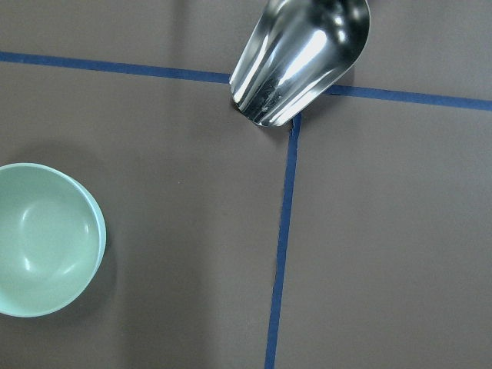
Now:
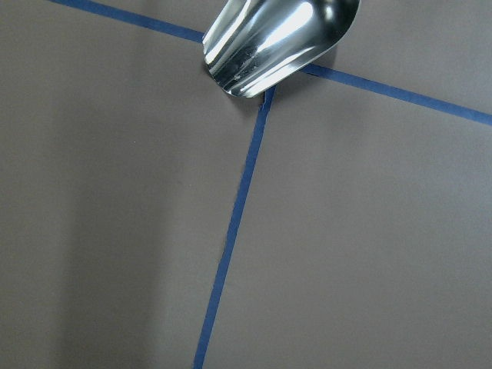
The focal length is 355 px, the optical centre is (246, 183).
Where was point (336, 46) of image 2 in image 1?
[354, 64]
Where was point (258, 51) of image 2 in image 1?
[281, 82]
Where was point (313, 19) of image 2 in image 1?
[327, 44]
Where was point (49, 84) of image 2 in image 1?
[97, 143]
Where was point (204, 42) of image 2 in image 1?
[231, 82]
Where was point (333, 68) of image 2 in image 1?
[353, 85]
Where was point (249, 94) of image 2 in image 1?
[278, 123]
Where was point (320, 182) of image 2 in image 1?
[359, 194]
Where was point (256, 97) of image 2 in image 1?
[285, 124]
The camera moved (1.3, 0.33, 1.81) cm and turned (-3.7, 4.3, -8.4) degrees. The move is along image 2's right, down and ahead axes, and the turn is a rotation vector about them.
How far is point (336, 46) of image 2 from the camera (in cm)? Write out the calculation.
In image 1: (354, 64)
Lens distortion: small
Without the rotation = (354, 64) rotated by (3.7, -4.3, 8.4) degrees = (345, 56)
Shift in y = 56 − 46 = 10 px
Pixels from centre = 56 − 183 = -127 px
Depth = (focal length × move down − pixels from centre × move ahead) / shift = (355 × 0.33 − (-127) × 1.81) / 10 = (117.15 − (-229.87)) / 10 = 347.02 / 10 = 34.7 cm
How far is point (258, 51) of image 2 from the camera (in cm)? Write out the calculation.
In image 1: (281, 82)
Lens distortion: small
Without the rotation = (281, 82) rotated by (3.7, -4.3, 8.4) degrees = (271, 62)
Shift in x = 271 − 258 = 13 px
Pixels from centre = 271 − 246 = 25 px
Depth = (focal length × move right − pixels from centre × move ahead) / shift = (355 × 1.3 − 25 × 1.81) / 13 = (461.5 − 45.25) / 13 = 416.25 / 13 = 32.0 cm
